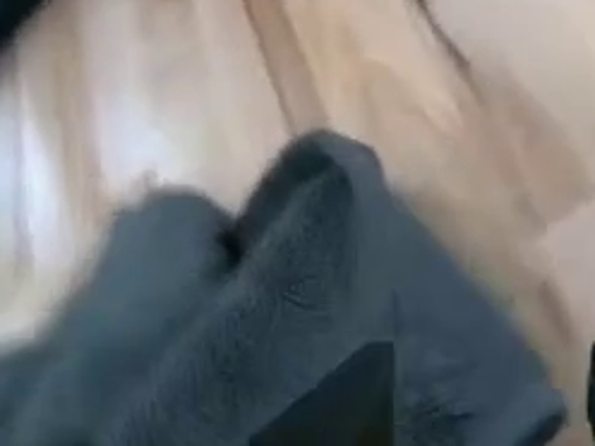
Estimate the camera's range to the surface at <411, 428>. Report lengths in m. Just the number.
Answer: 0.174
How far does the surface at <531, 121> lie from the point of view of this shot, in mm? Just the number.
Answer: 218
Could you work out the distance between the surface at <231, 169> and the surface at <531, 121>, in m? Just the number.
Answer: 0.129
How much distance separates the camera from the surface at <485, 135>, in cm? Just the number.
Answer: 22.8
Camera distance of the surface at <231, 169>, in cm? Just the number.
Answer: 30.8
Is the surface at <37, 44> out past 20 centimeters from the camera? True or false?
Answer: true
